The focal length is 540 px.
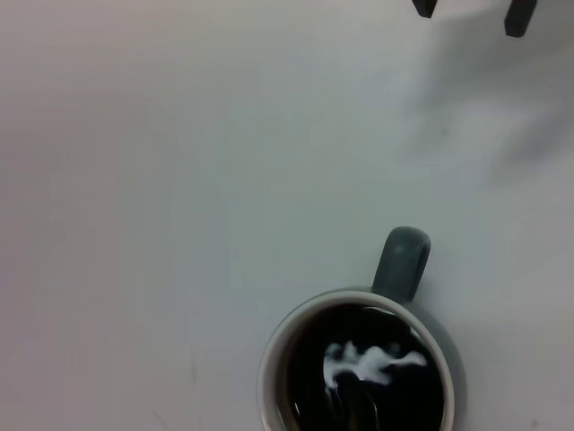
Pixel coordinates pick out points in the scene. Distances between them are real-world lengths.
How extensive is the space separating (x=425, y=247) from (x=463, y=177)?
78 mm

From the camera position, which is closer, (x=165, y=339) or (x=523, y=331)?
(x=523, y=331)

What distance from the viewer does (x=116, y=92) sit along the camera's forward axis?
1.280 feet

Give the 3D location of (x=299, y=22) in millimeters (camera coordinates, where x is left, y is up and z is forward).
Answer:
(-12, 128, 361)

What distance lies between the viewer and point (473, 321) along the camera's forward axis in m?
0.295

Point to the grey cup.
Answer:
[358, 373]

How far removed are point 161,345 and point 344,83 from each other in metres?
0.199

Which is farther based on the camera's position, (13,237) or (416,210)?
(13,237)

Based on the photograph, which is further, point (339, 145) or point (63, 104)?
point (63, 104)

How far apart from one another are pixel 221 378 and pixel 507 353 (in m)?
0.160

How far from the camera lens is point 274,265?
33.1 cm

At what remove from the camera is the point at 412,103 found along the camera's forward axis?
329mm

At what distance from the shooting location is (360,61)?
34.3 cm

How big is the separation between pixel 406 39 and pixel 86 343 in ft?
0.915

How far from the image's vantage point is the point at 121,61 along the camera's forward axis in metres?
0.394

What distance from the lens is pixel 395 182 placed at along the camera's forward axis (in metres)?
0.322

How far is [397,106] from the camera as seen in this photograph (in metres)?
0.331

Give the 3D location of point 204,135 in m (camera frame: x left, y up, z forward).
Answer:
(0.051, 0.055, 0.363)
